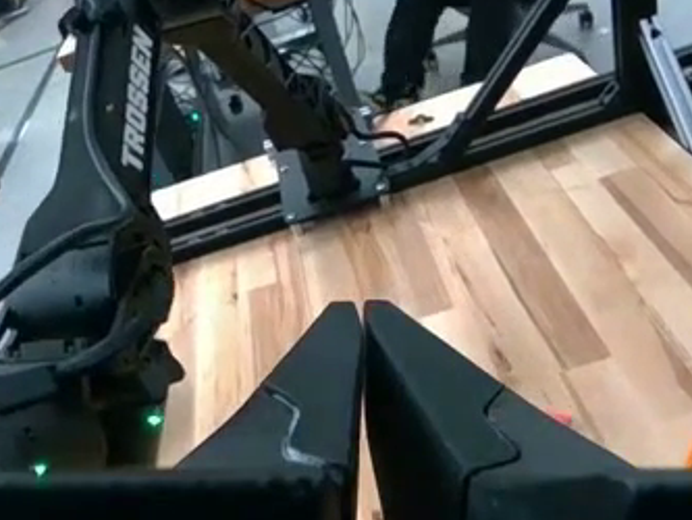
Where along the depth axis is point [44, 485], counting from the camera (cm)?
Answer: About 3.5cm.
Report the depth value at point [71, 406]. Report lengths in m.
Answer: About 0.298m.
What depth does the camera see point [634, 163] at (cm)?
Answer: About 72.0cm.
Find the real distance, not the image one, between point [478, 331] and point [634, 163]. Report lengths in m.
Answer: About 0.274m.
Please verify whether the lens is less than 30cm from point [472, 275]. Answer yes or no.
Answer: No.
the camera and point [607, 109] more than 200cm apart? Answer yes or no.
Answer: No.
